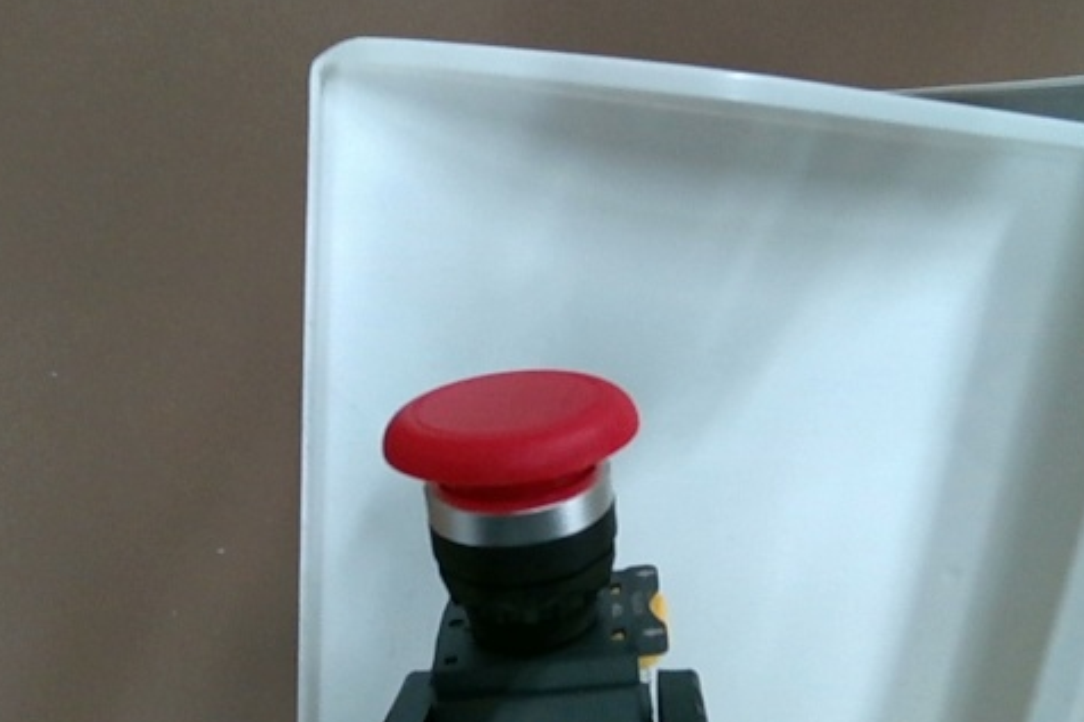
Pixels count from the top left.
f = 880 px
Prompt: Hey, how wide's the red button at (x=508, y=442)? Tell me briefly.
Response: Approximately 1.5 inches.

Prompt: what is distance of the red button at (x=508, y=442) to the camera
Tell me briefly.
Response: About 5.1 inches from the camera.

